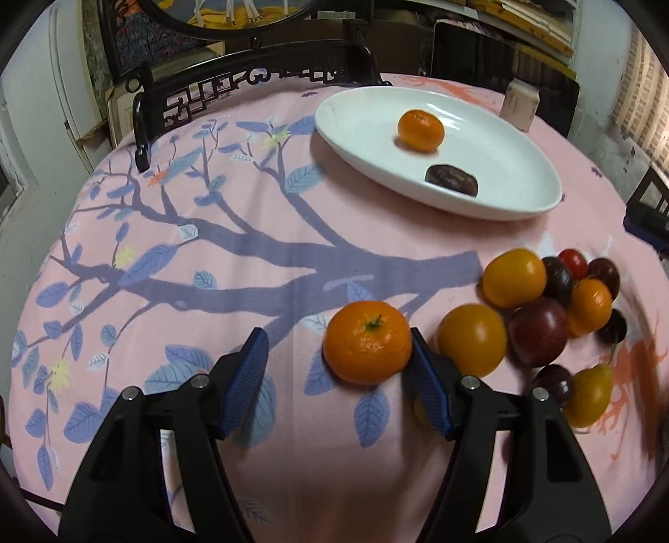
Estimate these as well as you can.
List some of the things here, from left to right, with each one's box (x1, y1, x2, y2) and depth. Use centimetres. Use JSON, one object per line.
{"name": "black carved wooden stand", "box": [126, 38, 390, 172], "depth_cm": 24.7}
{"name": "white oval plate", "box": [315, 86, 562, 221], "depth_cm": 20.7}
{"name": "small orange fruit", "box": [323, 301, 412, 385], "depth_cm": 9.7}
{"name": "small orange fruit", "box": [398, 109, 445, 152], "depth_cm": 19.7}
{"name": "dark brown date", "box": [425, 165, 478, 197], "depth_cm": 15.7}
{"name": "small orange fruit", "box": [437, 304, 507, 378], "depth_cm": 9.5}
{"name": "small orange fruit", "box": [482, 248, 547, 309], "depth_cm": 11.2}

